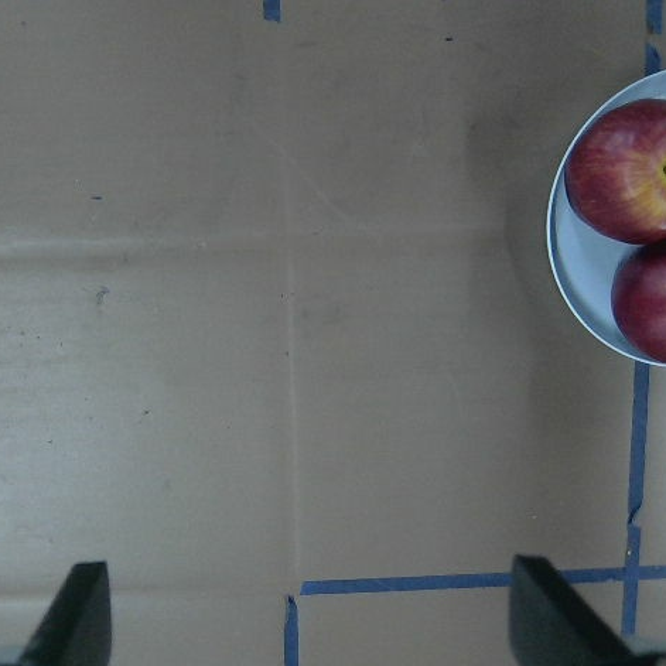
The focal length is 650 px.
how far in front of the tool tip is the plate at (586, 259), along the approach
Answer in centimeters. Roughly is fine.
26
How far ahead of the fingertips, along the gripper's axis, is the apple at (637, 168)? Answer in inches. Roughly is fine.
8
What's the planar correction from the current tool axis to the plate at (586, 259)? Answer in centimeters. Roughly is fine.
right 19, up 8
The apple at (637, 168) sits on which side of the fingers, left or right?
right
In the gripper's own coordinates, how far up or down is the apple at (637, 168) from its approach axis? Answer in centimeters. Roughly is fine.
up 13
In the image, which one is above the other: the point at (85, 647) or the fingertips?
the fingertips
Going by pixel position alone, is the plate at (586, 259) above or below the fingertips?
above
